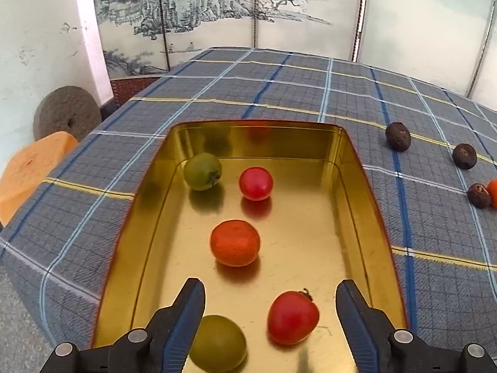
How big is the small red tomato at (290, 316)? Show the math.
Real size ≈ 3.3 cm
Endpoints: (267, 331), (314, 303)
Size in the image = √((314 − 267)² + (331 − 303)²) = 55 px
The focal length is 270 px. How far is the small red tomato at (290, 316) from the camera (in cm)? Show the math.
Distance from the camera = focal length × real size ÷ size in the image = 270 × 3.3 ÷ 55 = 16.2 cm
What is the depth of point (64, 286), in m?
0.17
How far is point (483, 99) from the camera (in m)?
0.73
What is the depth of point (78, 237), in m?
0.21
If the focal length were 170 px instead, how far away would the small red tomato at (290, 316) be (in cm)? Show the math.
Distance from the camera = focal length × real size ÷ size in the image = 170 × 3.3 ÷ 55 = 10.2 cm
